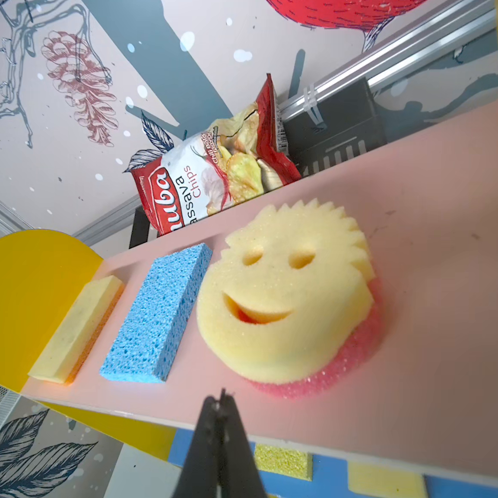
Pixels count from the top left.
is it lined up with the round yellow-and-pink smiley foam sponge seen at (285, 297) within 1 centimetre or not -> nope
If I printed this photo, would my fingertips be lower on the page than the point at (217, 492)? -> nope
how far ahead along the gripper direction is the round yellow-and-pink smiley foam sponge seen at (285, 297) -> approximately 2.1 inches
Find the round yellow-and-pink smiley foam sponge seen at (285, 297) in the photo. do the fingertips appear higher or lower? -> lower
